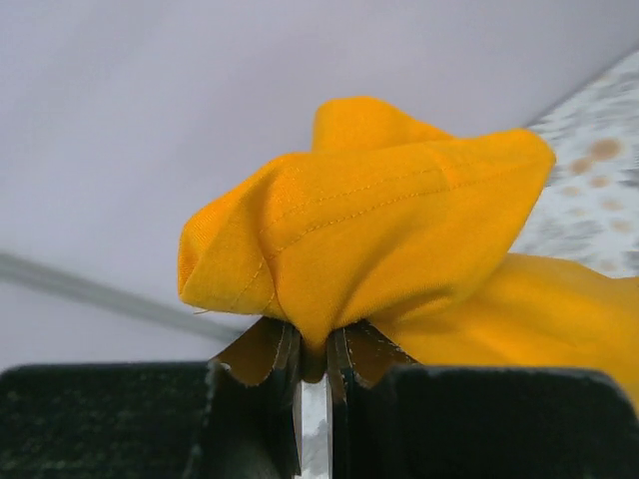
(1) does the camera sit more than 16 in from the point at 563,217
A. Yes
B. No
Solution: A.
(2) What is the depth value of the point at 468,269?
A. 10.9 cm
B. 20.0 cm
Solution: A.
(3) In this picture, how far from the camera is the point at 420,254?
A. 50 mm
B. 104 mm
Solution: B.
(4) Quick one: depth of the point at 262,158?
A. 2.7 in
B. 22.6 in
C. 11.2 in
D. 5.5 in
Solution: B.
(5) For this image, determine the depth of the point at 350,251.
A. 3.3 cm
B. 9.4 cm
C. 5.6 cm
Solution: B.
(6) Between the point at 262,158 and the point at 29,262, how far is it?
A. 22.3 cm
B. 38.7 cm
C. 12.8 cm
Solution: B.
